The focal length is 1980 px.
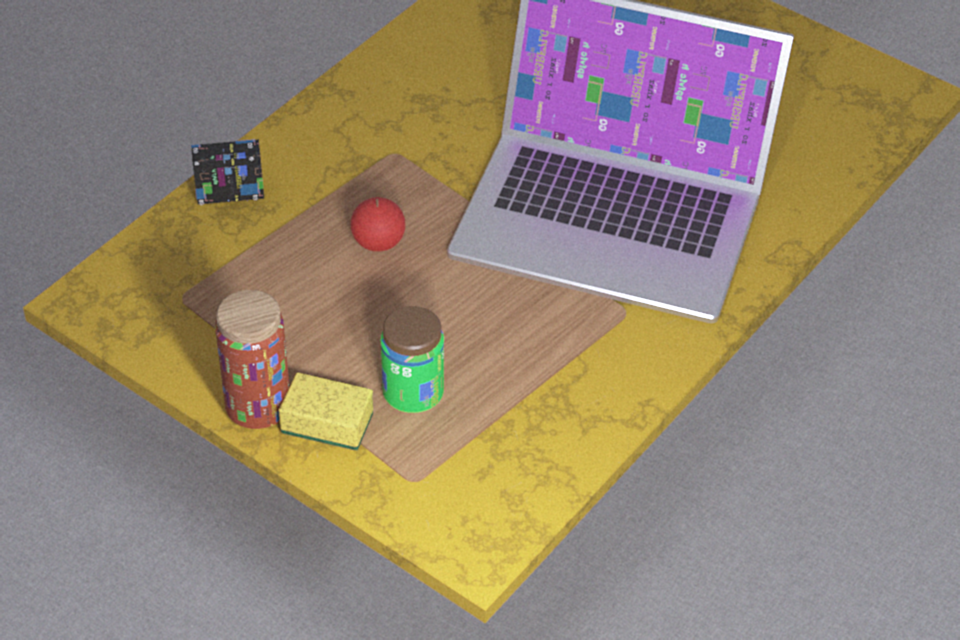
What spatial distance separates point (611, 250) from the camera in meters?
2.299

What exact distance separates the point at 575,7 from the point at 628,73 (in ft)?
0.328

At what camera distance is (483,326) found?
2232mm

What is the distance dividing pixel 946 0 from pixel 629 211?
1798 millimetres

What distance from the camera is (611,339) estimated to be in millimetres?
2225

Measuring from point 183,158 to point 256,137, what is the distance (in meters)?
1.154

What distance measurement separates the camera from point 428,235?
2.329 meters

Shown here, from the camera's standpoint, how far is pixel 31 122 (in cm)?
362.7

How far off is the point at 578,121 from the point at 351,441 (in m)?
0.538

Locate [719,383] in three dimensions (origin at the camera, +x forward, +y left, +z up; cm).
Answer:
(322.3, -38.9, -10.3)

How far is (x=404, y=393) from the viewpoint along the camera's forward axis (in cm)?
211.6

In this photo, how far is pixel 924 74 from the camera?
2.541 meters

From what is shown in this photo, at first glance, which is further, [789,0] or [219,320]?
[789,0]

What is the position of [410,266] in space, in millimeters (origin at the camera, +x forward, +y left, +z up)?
(2294, 80, 62)

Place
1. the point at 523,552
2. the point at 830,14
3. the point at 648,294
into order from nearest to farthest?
1. the point at 523,552
2. the point at 648,294
3. the point at 830,14

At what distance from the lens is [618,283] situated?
7.426 feet

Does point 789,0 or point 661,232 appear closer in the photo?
point 661,232
